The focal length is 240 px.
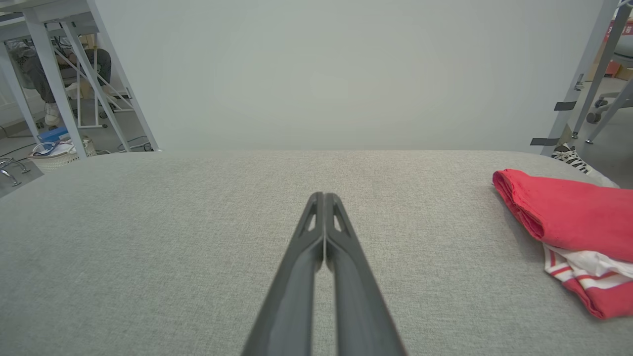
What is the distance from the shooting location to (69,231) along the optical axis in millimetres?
315

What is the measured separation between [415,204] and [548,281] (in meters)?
0.141

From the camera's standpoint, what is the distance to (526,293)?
202mm

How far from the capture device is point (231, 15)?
57.0cm

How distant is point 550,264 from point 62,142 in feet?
6.895

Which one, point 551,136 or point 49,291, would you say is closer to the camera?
point 49,291

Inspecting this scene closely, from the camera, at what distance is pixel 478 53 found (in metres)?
0.525

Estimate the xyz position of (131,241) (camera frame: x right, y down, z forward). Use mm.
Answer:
(-222, 77, 288)

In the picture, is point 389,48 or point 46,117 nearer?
point 389,48

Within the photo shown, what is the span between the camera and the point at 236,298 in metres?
0.219

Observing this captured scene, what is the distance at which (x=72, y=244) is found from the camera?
0.294 meters

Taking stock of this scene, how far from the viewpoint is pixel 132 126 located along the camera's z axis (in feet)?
6.546

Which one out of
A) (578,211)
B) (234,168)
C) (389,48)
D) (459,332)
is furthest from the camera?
(389,48)

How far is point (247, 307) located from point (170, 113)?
0.753 m

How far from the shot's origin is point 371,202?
1.032ft

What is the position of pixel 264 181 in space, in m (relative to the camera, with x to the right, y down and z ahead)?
(-0.078, 0.007, 0.375)

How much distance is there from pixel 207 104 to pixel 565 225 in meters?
0.792

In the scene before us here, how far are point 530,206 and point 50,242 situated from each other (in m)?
0.574

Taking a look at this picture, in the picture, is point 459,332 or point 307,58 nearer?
point 459,332

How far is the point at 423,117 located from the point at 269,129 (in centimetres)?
42.9

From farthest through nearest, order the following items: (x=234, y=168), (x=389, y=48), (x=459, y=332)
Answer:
1. (x=389, y=48)
2. (x=234, y=168)
3. (x=459, y=332)

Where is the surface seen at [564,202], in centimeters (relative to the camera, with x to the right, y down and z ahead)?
(26.6, 2.7, 24.8)

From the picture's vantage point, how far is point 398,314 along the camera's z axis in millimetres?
198
